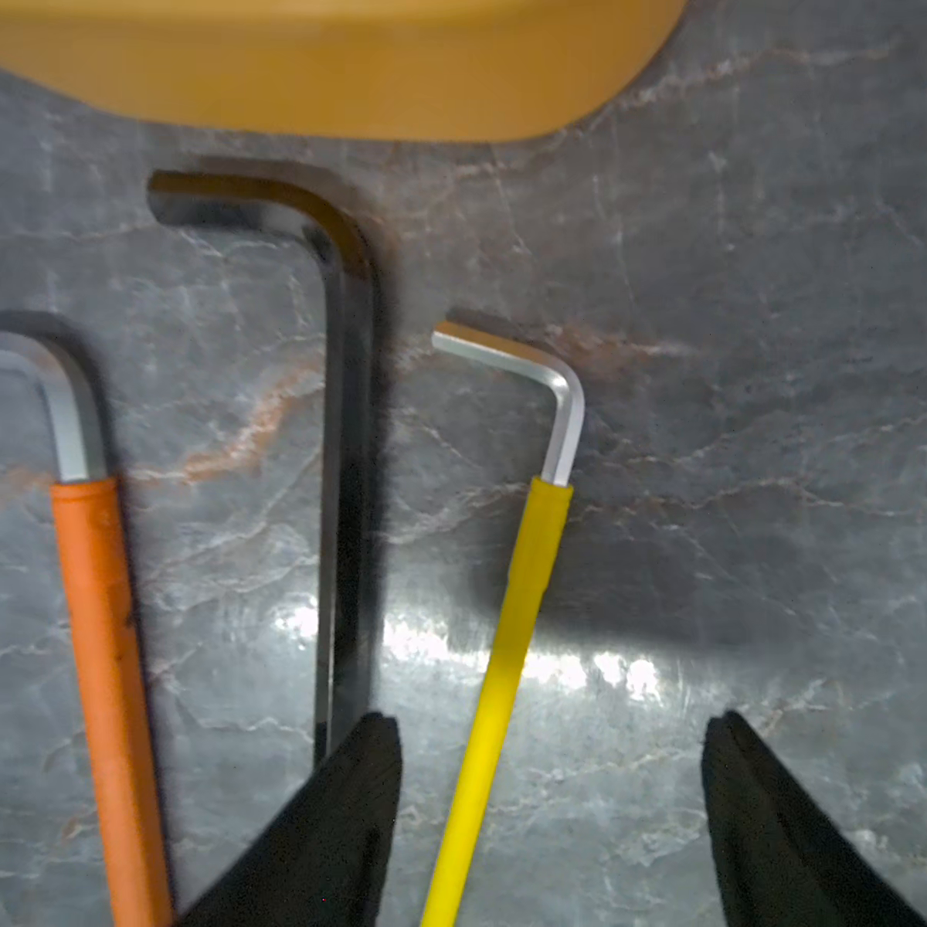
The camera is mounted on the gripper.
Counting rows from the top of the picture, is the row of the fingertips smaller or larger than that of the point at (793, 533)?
Larger.
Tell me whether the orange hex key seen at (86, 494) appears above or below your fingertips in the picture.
Above.
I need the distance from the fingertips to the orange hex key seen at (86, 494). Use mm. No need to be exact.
114 millimeters.
